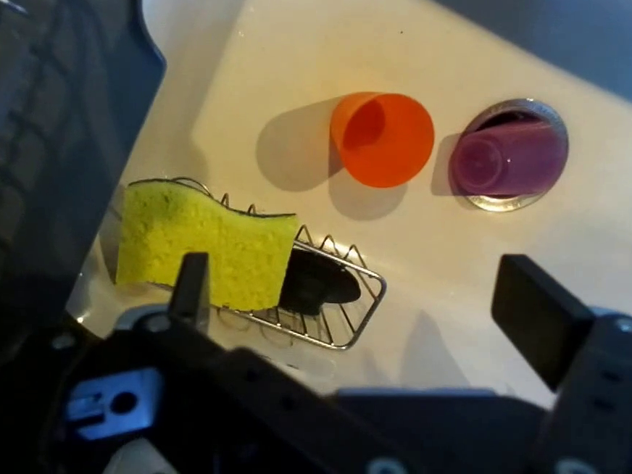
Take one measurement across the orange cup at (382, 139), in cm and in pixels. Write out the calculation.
Actual size ≈ 7.5 cm
Opposite edges: (382, 93), (382, 187)
Apparent size = 187 − 93 = 94 px
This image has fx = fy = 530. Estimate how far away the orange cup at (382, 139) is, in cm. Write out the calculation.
Depth = focal length × actual size / apparent size = 530 × 7.5 / 94 = 42.3 cm
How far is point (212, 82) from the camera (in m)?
0.483
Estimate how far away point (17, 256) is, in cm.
27.7
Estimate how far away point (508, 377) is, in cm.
55.0
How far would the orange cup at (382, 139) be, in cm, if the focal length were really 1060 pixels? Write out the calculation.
Depth = focal length × actual size / apparent size = 1060 × 7.5 / 94 = 84.6 cm
